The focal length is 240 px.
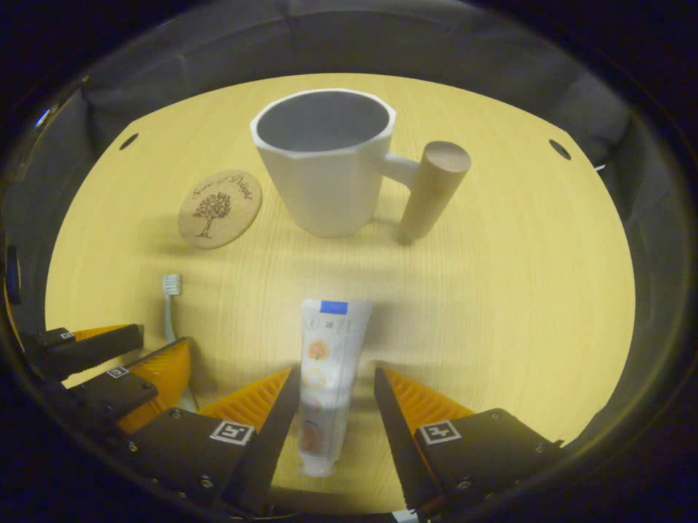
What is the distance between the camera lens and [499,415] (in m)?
0.06

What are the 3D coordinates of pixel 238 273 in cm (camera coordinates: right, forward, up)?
(-8.7, 17.4, -0.9)

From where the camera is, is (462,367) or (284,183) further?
(462,367)

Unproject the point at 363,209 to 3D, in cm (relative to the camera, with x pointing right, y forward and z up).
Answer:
(1.0, 15.6, 3.9)

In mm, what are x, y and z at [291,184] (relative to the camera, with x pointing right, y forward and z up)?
(-30, 120, 47)

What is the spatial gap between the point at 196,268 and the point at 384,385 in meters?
0.18

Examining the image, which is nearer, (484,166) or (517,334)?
(517,334)

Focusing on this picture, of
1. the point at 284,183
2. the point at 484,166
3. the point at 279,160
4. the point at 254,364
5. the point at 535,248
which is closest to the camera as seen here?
the point at 279,160

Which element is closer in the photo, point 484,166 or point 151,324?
point 151,324

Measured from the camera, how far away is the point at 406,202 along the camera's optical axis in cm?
19.6

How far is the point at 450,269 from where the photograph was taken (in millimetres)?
177

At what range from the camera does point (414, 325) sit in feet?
0.54

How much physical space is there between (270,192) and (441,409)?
0.22m

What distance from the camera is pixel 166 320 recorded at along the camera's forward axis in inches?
6.16

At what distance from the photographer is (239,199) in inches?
7.58

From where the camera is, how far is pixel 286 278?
0.17 meters

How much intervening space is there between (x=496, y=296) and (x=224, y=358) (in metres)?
0.23

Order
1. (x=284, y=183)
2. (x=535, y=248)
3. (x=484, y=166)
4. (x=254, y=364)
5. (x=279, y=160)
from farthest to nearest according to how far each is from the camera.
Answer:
(x=484, y=166) → (x=535, y=248) → (x=254, y=364) → (x=284, y=183) → (x=279, y=160)

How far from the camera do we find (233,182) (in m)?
0.20

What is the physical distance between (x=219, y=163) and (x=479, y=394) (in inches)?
13.81

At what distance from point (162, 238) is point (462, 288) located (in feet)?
0.90

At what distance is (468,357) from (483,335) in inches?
0.93

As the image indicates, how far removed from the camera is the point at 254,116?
24.0 cm
